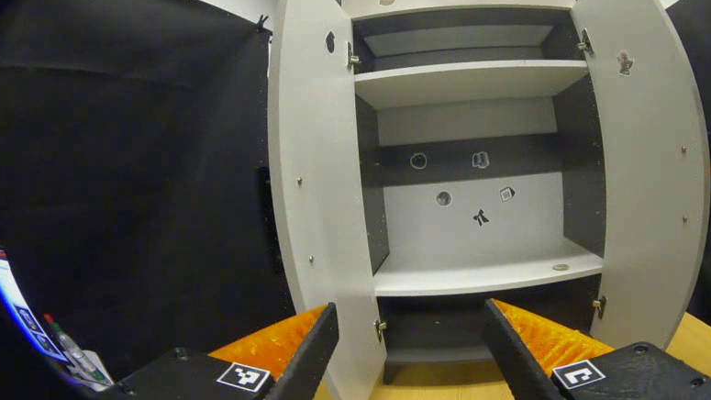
- Distance of point <529, 370> from the lens?
A. 3.6 centimetres
B. 15.4 centimetres
C. 7.4 centimetres
- C. 7.4 centimetres
- Checking: how far is point <252, 351> from my camera right now?
A. 6.8 centimetres
B. 16.1 centimetres
C. 10.5 centimetres
- C. 10.5 centimetres
- How much farther from the camera is point <378, 62> than point <604, 368>?
A. 99.3 centimetres
B. 63.7 centimetres
C. 40.9 centimetres
- B. 63.7 centimetres
- From the camera, how far is point <484, 349>?
A. 23.6 centimetres
B. 51.7 centimetres
- B. 51.7 centimetres
- which is deeper point <517, 239> or point <574, 100>
A. point <574, 100>
B. point <517, 239>
- B. point <517, 239>
- Roughly how far is point <574, 100> from point <378, 62> in the actual scene?
A. 49.3 centimetres
B. 74.5 centimetres
- A. 49.3 centimetres
- I'm wondering how far point <517, 239> is from point <252, 351>.
A. 40.3 centimetres
B. 134.7 centimetres
C. 73.7 centimetres
- C. 73.7 centimetres
